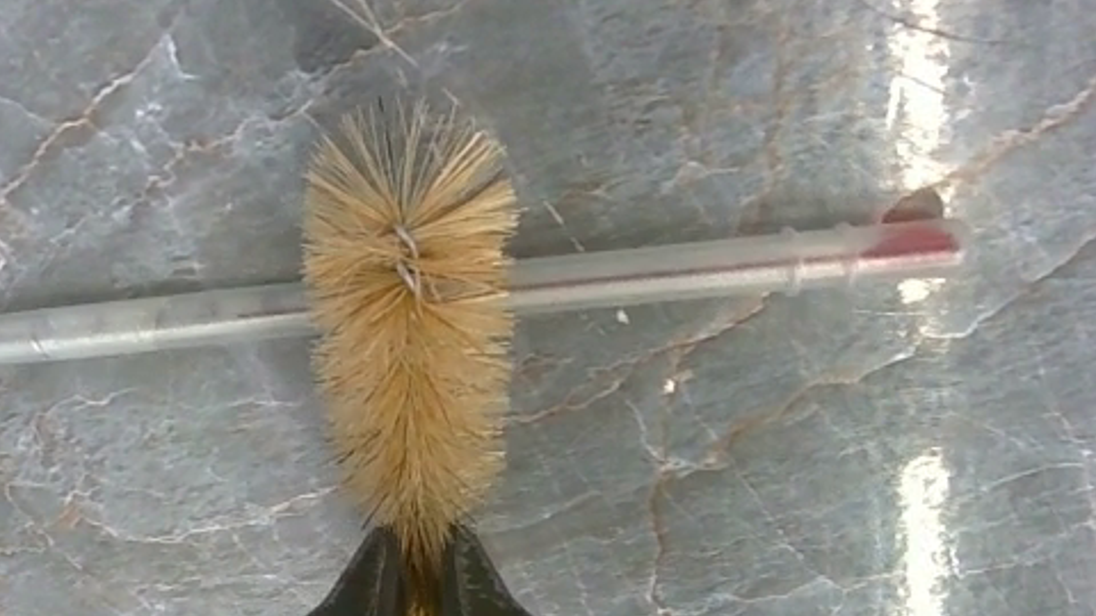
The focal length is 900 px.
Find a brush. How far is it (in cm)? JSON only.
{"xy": [412, 197], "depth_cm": 12.1}
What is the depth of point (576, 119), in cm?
11.6
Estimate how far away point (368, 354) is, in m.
0.130
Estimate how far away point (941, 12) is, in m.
0.105
